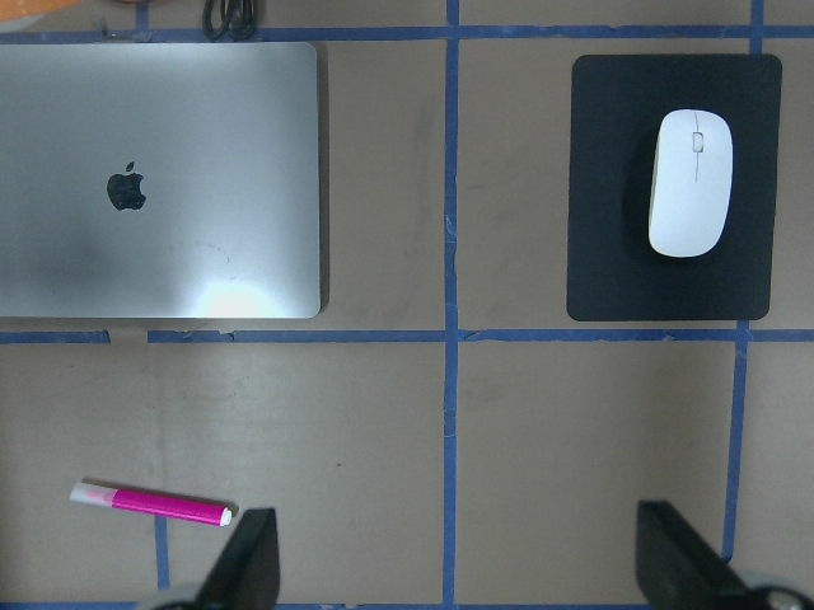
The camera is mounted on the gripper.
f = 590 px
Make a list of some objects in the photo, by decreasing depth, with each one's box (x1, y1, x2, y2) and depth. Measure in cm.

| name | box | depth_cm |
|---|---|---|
| pink marker | [70, 482, 233, 526] | 49.0 |
| silver laptop | [0, 43, 321, 318] | 46.1 |
| black mouse pad | [567, 55, 782, 322] | 45.6 |
| white computer mouse | [649, 109, 733, 258] | 43.9 |

